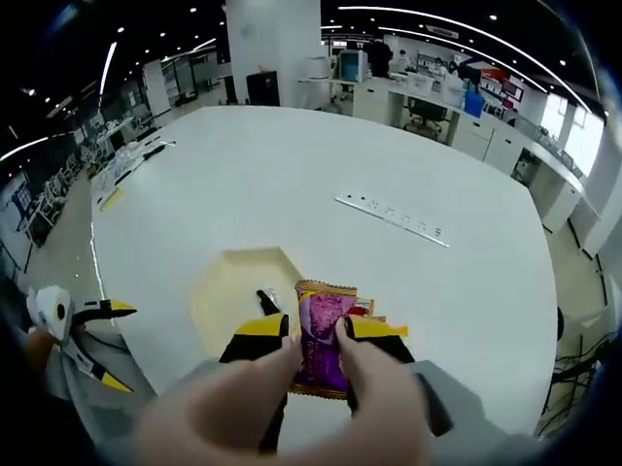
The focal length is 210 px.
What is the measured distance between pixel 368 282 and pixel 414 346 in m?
0.138

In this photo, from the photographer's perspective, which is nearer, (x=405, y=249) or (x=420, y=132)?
(x=405, y=249)

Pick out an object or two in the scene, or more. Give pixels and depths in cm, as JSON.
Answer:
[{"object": "long pale strip", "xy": [392, 216], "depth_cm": 44.0}, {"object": "purple packet", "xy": [322, 340], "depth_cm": 10.9}]

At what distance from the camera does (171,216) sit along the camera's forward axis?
1.511 ft

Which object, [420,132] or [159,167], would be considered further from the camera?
[420,132]

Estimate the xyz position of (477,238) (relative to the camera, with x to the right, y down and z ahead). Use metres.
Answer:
(0.393, 0.022, 0.387)

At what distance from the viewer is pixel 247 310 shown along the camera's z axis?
0.302 meters

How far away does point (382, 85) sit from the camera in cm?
171.3

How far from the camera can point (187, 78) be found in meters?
3.763

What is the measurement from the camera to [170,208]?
484 millimetres

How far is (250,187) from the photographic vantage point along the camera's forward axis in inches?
20.56

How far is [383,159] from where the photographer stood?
1.991ft

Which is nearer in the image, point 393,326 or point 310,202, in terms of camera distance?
point 393,326

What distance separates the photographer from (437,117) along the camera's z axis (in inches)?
85.10

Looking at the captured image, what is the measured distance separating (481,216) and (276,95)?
8.875 ft

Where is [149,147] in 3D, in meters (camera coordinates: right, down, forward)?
(-0.978, -0.484, 0.843)

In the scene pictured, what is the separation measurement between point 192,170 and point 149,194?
18.7 centimetres

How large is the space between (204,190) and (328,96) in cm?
315.8
